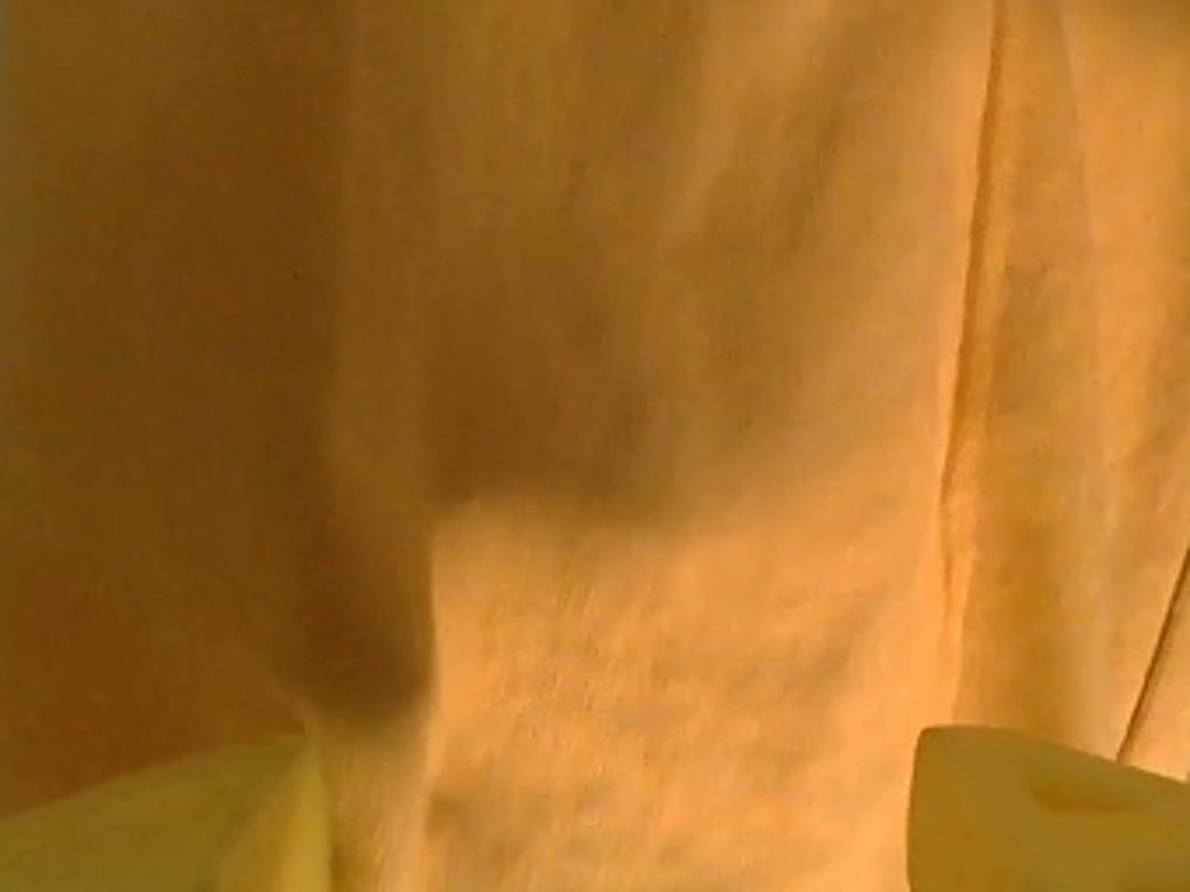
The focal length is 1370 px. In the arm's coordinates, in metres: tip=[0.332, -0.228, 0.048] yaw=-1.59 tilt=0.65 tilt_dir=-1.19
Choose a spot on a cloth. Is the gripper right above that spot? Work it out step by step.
Cloth: at (691, 152)
Spot straight below the gripper: (436, 644)
Gap right in the picture ≈ 0.028 m
Gap up in the picture ≈ 0.040 m
Picture right, in the arm's axes = (cos(yaw), sin(yaw)) = (cos(-1.59), sin(-1.59)) = (-0.019, -1.000)
Picture up, in the arm's axes = (-sin(yaw), cos(yaw)) = (1.000, -0.019)
Move = gap right × picture right + gap up × picture up = 0.028 × (-0.019, -1.000) + 0.040 × (1.000, -0.019) = (0.039, -0.029) m
Target = tip + move = (0.332, -0.228) + (0.039, -0.029) = (0.371, -0.257) m
Distance to move = √(0.039² + (-0.029)²) = 0.049 m
Lined up (within 0.02 m)? 0.049 ≥ 0.02, so no
